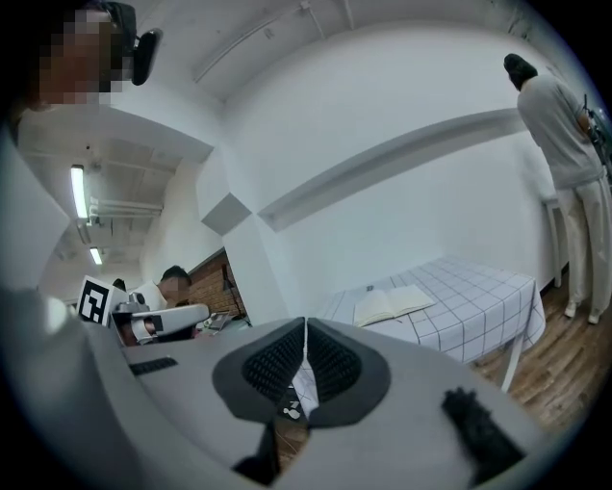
dist the notebook located at (x=393, y=303) to the spot at pixel (x=261, y=208), in cm?
Around 91 centimetres
Which one is more distant from the lens: the spot at pixel (x=408, y=297) or the spot at pixel (x=200, y=175)?
The spot at pixel (x=200, y=175)
